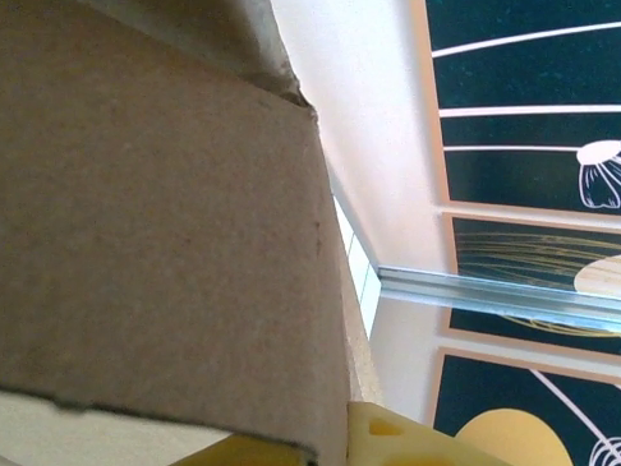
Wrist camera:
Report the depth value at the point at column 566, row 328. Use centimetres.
around 75.4 cm

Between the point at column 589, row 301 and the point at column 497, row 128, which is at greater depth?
the point at column 589, row 301

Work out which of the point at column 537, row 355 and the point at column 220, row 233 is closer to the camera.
the point at column 220, row 233

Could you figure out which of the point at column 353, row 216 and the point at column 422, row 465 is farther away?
the point at column 353, row 216

